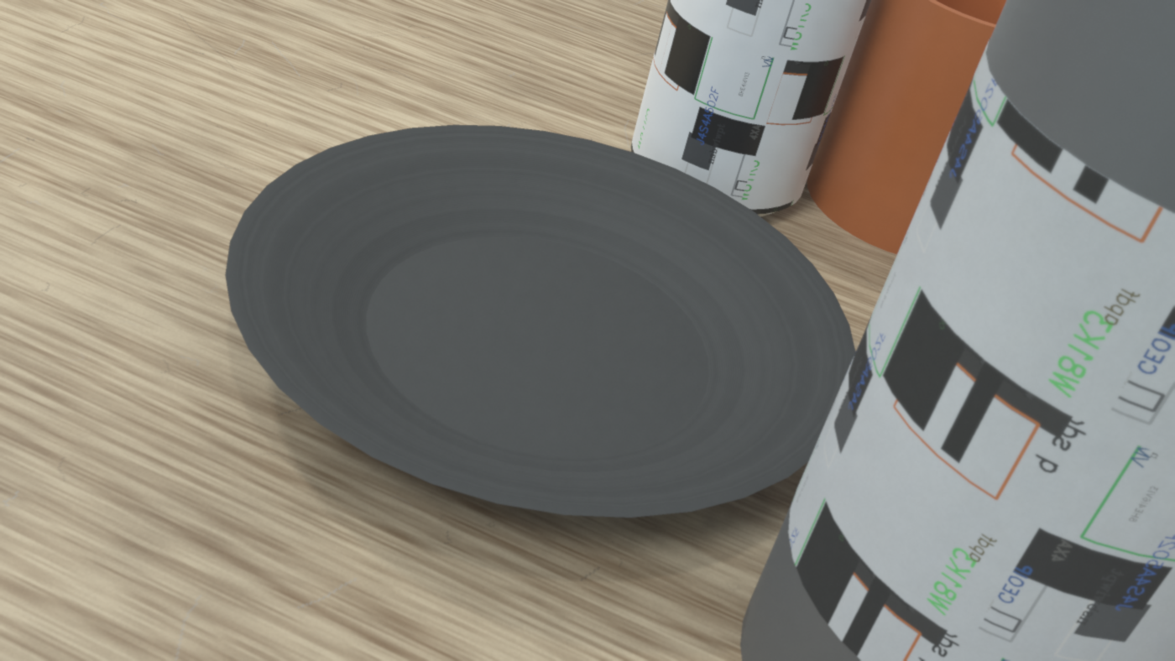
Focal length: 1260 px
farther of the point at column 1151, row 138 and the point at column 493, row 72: The point at column 493, row 72.
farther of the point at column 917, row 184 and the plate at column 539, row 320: The point at column 917, row 184.
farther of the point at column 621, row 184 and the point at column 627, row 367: The point at column 621, row 184.
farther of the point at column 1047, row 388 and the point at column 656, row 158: The point at column 656, row 158.
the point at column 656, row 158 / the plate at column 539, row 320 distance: 0.102 m.
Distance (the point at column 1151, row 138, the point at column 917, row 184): 0.273 m.
